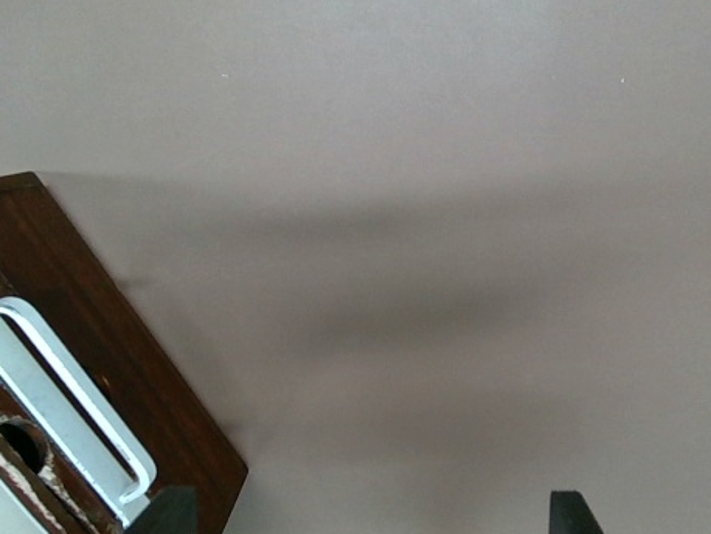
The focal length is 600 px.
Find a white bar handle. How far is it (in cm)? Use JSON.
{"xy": [59, 391], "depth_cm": 42.2}
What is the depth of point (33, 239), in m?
0.486
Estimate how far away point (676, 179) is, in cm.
52.8
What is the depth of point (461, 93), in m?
0.505
